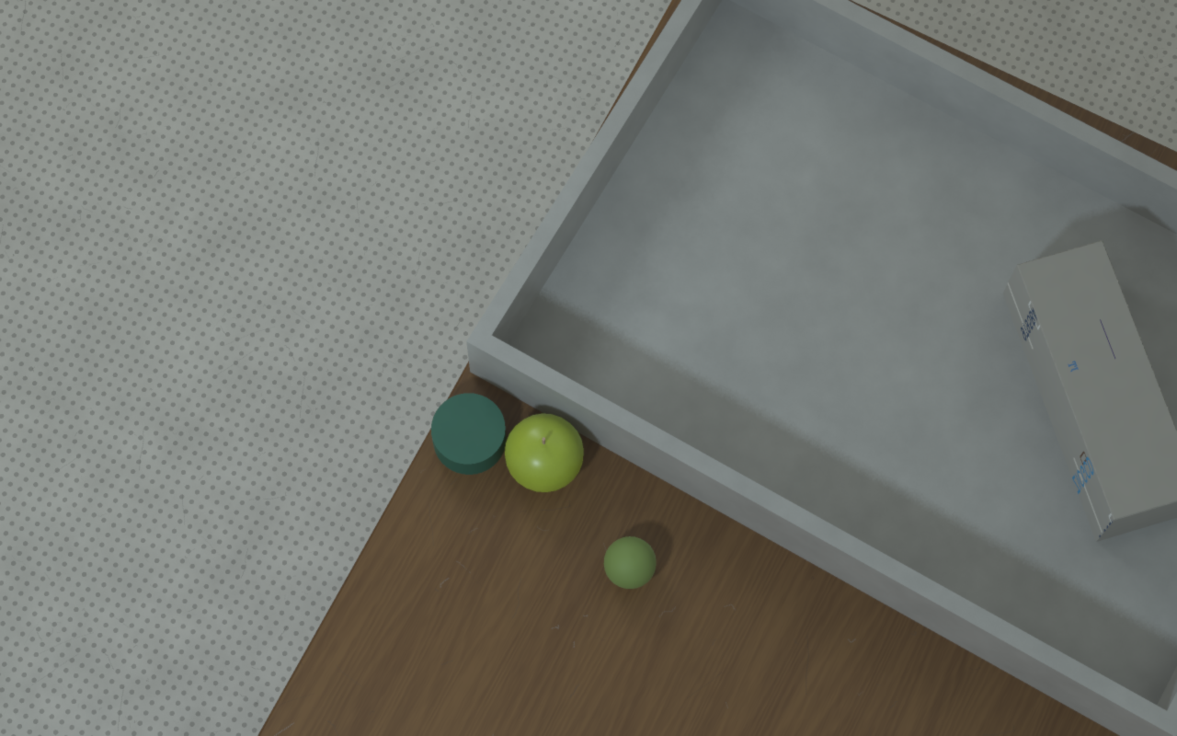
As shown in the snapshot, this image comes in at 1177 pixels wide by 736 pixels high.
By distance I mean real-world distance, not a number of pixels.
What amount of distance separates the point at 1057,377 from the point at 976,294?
0.117 meters

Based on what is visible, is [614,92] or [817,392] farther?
[614,92]

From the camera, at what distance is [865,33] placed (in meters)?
1.970

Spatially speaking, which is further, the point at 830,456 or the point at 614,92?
the point at 614,92

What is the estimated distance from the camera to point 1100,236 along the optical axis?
198.4 centimetres

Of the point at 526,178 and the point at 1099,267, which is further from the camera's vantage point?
the point at 526,178

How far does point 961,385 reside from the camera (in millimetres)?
1944

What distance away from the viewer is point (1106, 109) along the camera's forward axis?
275.8 cm

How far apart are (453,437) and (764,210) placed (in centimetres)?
31.8

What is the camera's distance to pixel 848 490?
6.288ft

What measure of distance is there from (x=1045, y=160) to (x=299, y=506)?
0.965 m

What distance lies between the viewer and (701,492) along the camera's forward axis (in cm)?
189.5

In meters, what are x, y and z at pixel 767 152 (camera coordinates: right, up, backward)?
(0.145, 0.175, -2.005)

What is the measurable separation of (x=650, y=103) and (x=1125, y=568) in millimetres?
525

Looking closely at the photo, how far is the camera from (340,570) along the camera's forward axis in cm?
258.7

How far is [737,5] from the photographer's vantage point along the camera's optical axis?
2046 millimetres

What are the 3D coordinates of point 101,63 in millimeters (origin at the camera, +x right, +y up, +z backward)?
(-547, 342, -2767)

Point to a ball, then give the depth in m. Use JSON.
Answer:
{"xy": [630, 562], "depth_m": 1.860}
